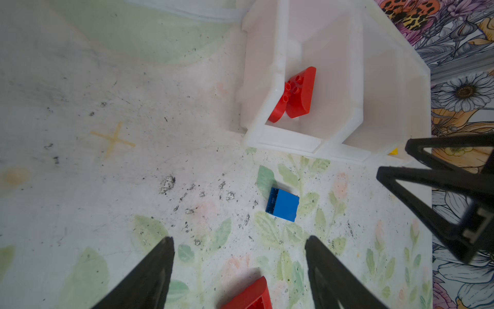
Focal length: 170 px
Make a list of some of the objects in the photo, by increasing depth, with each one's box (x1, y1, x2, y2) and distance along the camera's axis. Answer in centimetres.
- blue toy block: [266, 187, 299, 222], 21.5 cm
- red plastic block: [268, 82, 292, 123], 21.6 cm
- white plastic bin: [236, 0, 430, 165], 21.9 cm
- red plastic block: [286, 67, 316, 118], 22.2 cm

